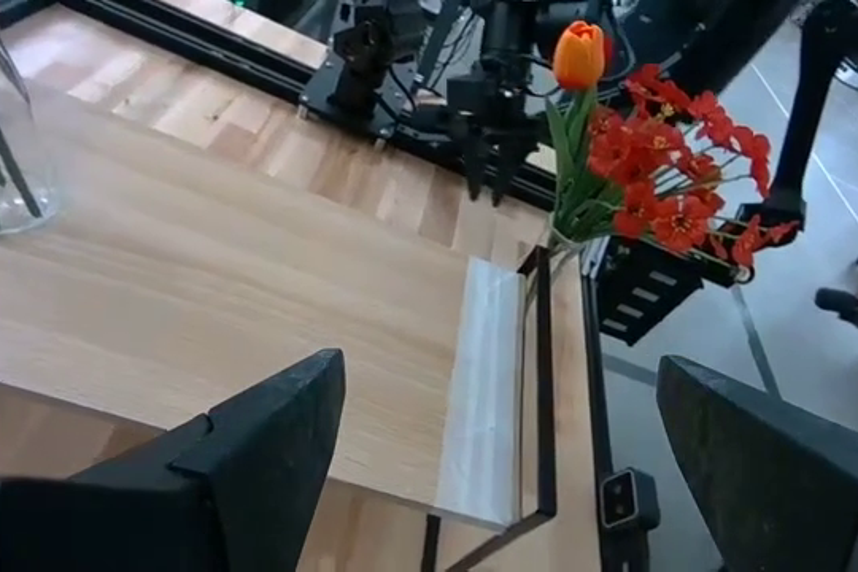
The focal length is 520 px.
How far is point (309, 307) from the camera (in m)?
0.314
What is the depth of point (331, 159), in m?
0.631
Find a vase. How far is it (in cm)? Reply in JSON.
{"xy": [5, 199], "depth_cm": 26.2}
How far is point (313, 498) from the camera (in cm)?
9.1
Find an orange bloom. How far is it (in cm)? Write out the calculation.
Position in the image: (577, 65)
Edges: (555, 55), (604, 55)
Size in the image = 604 − 555 = 49 px
True size ≈ 3.4 cm
Depth = focal length × true size / size in the image = 520 × 3.4 / 49 = 36.1 cm
